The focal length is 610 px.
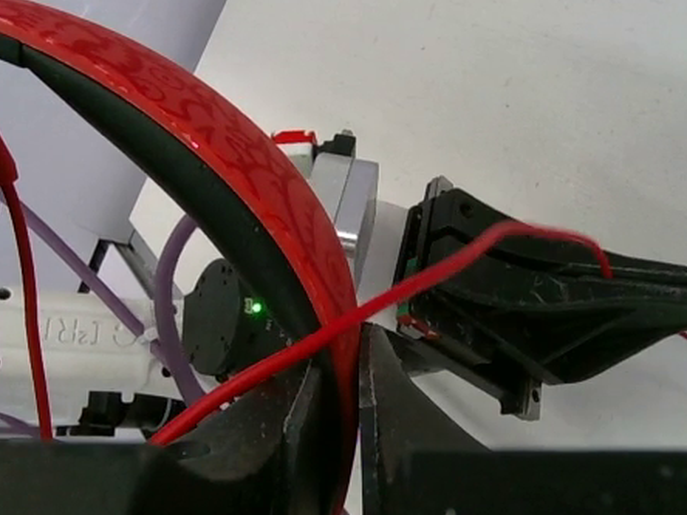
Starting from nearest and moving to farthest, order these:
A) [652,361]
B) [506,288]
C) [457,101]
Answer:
[506,288], [652,361], [457,101]

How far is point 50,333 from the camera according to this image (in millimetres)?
322

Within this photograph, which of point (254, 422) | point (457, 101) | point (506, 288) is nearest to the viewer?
point (254, 422)

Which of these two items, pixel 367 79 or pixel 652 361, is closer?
pixel 652 361

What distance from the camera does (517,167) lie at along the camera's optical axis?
1.408 feet

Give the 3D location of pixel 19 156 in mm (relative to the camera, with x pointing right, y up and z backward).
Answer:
(-408, 127, -783)

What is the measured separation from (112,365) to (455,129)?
0.999 ft

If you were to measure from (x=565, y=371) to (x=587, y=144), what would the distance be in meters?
0.184

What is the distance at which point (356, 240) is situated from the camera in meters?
0.213

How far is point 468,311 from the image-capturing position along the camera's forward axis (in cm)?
24.5

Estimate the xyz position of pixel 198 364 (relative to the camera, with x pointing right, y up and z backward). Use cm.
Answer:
(-6.9, -5.1, -29.5)

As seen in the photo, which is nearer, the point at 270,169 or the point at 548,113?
the point at 270,169

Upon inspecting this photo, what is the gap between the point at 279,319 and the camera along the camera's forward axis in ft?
0.382

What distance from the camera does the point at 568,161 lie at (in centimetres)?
40.1

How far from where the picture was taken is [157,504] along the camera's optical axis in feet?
0.136

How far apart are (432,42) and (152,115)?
0.457 m

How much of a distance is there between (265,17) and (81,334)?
20.30 inches

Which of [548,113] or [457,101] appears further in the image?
[457,101]

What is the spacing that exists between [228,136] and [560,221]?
0.330m

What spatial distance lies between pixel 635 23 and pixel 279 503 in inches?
16.34

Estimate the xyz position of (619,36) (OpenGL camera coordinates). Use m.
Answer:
(0.184, 0.147, -0.394)

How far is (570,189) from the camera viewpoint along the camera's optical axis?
0.396m

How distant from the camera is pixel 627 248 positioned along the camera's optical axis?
360mm
